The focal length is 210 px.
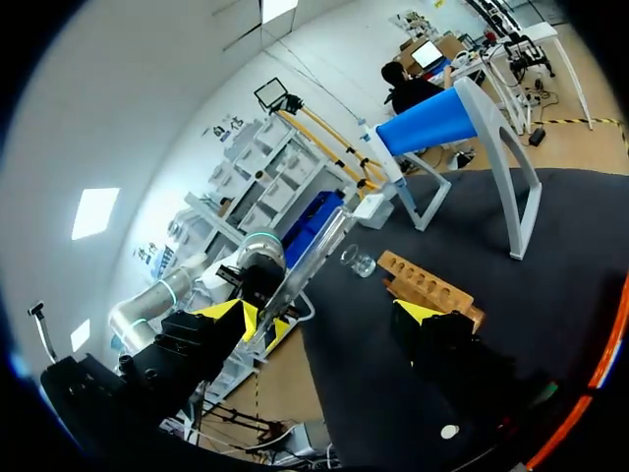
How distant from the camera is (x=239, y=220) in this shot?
87.44 inches

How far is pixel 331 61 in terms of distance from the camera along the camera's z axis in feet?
7.28

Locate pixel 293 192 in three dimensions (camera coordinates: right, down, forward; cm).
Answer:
(-23.2, -34.4, 188.0)

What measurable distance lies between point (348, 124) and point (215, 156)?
67.18 inches

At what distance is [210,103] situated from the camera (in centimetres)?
203.4

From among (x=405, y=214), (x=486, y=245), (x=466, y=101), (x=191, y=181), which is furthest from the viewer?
(x=191, y=181)

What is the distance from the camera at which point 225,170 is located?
1.85 m

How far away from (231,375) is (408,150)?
3.23 metres

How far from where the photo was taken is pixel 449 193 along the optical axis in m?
0.47

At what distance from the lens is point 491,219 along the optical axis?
0.31 m

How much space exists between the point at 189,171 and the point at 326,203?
69.06 inches

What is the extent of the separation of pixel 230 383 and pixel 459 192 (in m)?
3.35

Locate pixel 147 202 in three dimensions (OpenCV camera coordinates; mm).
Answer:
(-2283, -368, 2061)

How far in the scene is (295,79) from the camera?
86.01 inches

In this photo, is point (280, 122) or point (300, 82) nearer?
point (280, 122)

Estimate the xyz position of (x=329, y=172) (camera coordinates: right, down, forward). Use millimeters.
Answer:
(134, -688, 2441)

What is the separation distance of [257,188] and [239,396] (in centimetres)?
283.1

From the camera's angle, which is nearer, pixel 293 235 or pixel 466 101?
pixel 466 101

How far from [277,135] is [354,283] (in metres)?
1.68

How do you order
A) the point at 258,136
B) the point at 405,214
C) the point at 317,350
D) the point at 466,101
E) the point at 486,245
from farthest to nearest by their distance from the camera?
the point at 258,136, the point at 405,214, the point at 317,350, the point at 486,245, the point at 466,101

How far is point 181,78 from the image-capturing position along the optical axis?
1276 mm

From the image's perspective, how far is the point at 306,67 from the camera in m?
2.16

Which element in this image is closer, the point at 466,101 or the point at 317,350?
the point at 466,101
